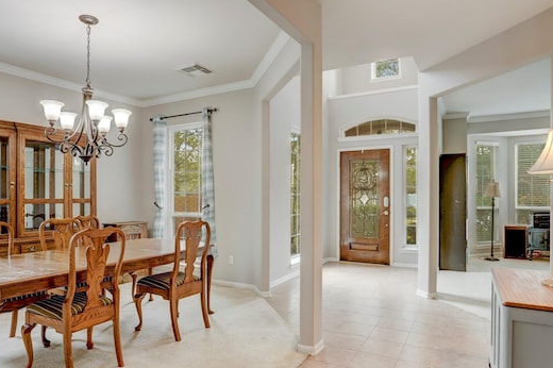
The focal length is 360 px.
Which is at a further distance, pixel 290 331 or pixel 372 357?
pixel 290 331

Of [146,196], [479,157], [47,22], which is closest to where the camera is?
[47,22]

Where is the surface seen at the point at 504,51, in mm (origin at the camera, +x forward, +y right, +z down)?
(3464, 2159, -1250)

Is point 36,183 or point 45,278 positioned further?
point 36,183

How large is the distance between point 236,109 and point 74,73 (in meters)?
2.09

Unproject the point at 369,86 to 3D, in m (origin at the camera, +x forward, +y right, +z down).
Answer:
(7.42, 1.89, -1.97)

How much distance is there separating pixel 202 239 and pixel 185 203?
2.96 ft

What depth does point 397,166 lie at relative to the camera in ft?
21.6

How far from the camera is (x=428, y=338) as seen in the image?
3.15 meters

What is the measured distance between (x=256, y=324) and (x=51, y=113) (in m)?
2.62

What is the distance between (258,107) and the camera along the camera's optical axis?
188 inches

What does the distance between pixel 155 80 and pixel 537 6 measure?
14.0ft

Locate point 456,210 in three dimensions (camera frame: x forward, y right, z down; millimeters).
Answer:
(5992, 2989, 436)

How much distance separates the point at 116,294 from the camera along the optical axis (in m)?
2.73

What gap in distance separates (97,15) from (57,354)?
2.82m

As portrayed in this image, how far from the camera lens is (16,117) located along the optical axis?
4.46 m

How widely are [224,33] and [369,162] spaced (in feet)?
13.6

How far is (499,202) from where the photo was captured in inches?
310

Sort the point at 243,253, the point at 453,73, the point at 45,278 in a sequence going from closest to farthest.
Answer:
the point at 45,278
the point at 453,73
the point at 243,253

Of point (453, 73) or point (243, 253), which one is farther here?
point (243, 253)

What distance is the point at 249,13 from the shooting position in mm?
3161

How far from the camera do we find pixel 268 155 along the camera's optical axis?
15.6ft

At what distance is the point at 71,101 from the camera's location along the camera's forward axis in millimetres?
5065
